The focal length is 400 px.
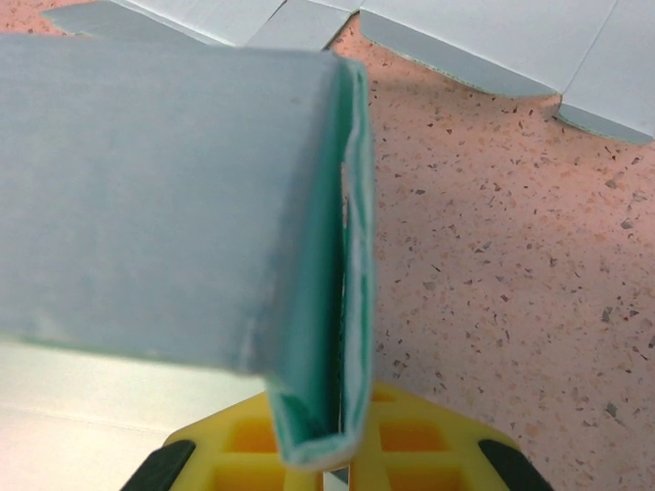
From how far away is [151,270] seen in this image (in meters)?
0.06

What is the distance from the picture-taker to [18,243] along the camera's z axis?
0.06m

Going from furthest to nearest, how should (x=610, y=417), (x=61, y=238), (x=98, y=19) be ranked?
(x=98, y=19) > (x=610, y=417) > (x=61, y=238)

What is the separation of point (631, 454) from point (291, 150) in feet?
0.48

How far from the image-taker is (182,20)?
20.9cm

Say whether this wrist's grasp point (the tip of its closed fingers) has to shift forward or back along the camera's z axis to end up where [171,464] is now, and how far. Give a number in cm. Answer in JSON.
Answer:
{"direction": "back", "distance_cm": 3.6}

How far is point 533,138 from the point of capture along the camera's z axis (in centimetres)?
16.6

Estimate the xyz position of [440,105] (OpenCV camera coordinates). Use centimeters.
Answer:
(4.9, -6.3, 17.6)

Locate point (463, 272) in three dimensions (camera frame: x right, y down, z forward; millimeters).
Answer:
(51, 9, 153)

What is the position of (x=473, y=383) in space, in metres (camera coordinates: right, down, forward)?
(0.051, 0.047, 0.140)

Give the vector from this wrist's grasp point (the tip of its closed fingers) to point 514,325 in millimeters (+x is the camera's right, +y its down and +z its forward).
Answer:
(66, -7, 51)

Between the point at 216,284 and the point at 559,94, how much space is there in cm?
17.7

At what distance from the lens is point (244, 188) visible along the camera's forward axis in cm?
6.4

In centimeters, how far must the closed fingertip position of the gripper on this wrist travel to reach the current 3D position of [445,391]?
6.4

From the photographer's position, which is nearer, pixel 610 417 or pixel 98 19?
pixel 610 417

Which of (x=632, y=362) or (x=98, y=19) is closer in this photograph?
(x=632, y=362)

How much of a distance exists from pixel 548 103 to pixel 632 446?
0.13m

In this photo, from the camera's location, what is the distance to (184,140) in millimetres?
71

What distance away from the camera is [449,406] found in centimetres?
13.9

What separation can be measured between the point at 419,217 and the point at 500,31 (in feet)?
0.33

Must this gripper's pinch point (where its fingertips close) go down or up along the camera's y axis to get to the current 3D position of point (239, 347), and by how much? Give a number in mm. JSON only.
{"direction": "up", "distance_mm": 22}

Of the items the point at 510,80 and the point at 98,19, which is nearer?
the point at 510,80

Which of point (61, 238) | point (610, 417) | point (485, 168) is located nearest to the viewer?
point (61, 238)

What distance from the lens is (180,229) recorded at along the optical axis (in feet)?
0.20

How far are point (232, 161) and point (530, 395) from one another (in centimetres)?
12.8

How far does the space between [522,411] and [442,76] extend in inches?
5.59

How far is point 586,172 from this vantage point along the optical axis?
6.23 inches
